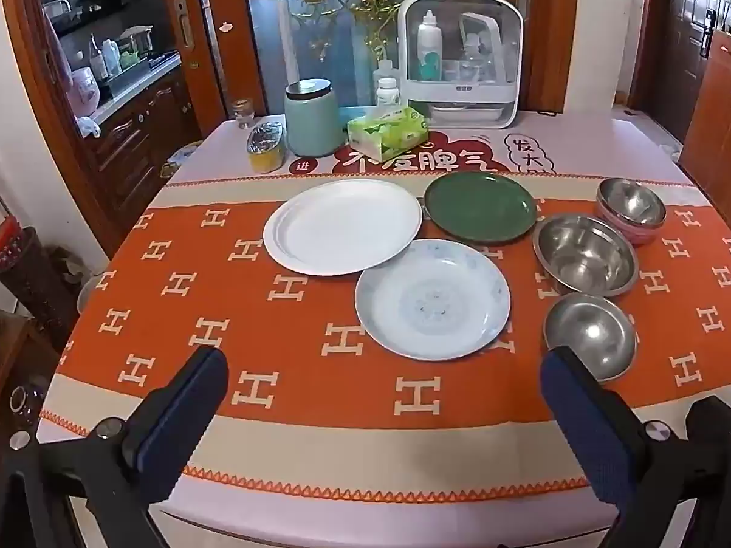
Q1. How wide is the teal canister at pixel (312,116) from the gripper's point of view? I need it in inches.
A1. 4.1in

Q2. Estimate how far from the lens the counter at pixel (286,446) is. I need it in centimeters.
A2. 32.0cm

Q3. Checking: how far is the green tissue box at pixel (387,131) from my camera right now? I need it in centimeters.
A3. 66.3cm

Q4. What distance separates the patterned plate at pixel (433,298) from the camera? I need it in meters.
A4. 0.441m

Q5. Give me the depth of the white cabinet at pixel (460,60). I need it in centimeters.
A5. 70.4cm

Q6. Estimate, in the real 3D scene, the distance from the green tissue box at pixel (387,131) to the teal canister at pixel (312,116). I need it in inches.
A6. 5.7in

